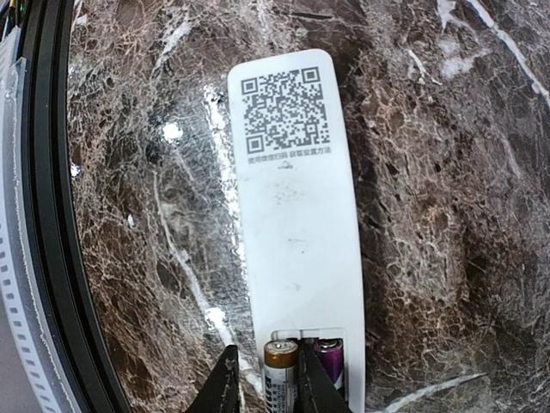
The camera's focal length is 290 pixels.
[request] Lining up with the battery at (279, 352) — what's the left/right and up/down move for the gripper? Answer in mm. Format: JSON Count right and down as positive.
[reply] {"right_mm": 4, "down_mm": -13}
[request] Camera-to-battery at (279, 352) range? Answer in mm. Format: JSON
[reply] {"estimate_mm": 81}
